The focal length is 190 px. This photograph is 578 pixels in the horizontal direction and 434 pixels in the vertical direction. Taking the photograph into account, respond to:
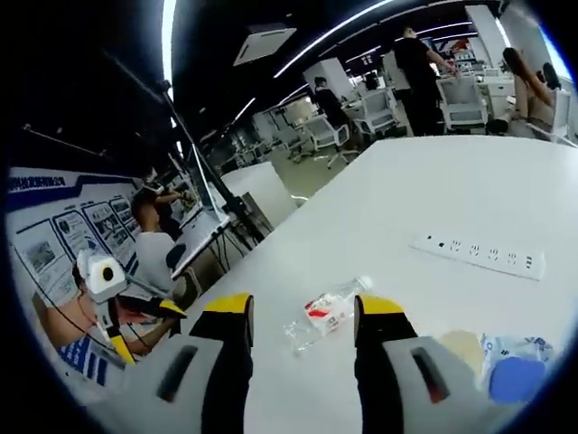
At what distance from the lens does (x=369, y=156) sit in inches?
31.16

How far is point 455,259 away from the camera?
0.795 ft

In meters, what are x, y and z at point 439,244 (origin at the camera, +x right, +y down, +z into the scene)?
(0.268, 0.065, 0.287)

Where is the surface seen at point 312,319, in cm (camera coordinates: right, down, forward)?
(2.1, 16.6, 25.5)

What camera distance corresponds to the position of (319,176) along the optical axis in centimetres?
310.0

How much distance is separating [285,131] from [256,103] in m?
1.366

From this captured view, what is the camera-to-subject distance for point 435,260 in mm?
268

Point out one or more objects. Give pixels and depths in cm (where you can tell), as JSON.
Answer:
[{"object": "cup", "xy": [461, 346]}, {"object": "power strip", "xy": [479, 257]}, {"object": "bottle", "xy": [327, 311], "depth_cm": 25.7}]

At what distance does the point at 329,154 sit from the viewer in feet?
12.350

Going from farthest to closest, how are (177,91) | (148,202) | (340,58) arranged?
(340,58) → (177,91) → (148,202)

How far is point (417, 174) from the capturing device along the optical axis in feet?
1.643

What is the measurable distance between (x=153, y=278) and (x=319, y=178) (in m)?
2.627

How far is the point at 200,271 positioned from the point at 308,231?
3.956 ft

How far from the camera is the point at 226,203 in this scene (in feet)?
2.245

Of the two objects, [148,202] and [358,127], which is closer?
[148,202]

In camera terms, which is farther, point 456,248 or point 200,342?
point 456,248

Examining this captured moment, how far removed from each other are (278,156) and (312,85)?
2379 millimetres

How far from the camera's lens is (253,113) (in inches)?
192.98
